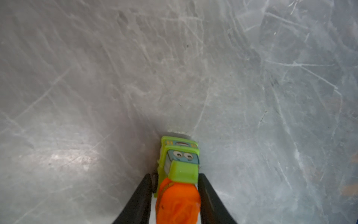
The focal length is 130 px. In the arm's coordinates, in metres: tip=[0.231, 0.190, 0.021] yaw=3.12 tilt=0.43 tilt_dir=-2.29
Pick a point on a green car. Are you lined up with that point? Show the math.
Green car: at (181, 155)
Spot straight below the gripper: (173, 180)
Error right in the picture ≈ 0.004 m
Error up in the picture ≈ 0.023 m
Picture right, in the arm's axes = (cos(yaw), sin(yaw)) = (cos(3.12), sin(3.12)) = (-1.000, 0.022)
Picture up, in the arm's axes = (-sin(yaw), cos(yaw)) = (-0.022, -1.000)
Move = error right × picture right + error up × picture up = 0.004 × (-1.000, 0.022) + 0.023 × (-0.022, -1.000) = (-0.005, -0.023) m
New position = tip + move = (0.231, 0.190) + (-0.005, -0.023) = (0.226, 0.167) m
Distance to move = √((-0.005)² + (-0.023)²) = 0.024 m
Lined up (within 0.02 m)? 0.024 ≥ 0.02, so no
